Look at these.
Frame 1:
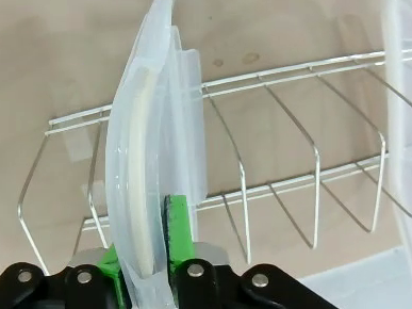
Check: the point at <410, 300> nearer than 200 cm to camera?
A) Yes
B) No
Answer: A
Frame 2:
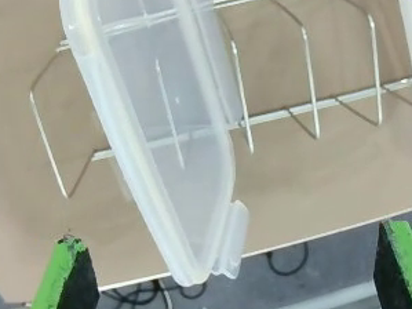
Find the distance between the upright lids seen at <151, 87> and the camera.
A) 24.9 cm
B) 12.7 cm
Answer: A
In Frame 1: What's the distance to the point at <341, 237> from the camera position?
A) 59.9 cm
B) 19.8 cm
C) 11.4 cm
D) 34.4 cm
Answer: D
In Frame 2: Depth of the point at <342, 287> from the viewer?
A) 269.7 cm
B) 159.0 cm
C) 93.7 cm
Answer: B
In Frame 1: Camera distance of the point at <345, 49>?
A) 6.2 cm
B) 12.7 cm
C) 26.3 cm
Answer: C
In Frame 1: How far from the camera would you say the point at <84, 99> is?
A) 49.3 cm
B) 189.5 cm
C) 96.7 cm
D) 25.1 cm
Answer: D
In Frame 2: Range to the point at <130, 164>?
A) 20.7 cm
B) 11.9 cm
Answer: A
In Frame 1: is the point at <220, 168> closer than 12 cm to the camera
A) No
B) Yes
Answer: A
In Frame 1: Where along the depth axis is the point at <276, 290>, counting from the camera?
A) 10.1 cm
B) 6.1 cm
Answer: A
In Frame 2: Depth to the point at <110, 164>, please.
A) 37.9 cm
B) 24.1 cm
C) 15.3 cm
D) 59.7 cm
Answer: A
